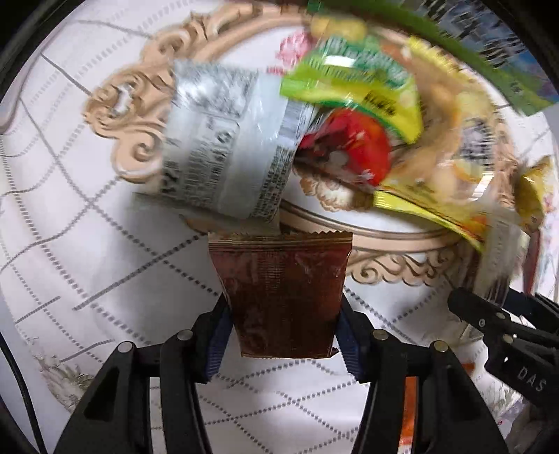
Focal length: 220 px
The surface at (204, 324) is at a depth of 7.7 centimetres.
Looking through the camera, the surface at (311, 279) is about 8.2 centimetres away.
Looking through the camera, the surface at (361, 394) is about 13.5 centimetres away.
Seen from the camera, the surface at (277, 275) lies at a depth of 8.2 centimetres.
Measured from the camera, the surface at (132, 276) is 10.8 centimetres away.
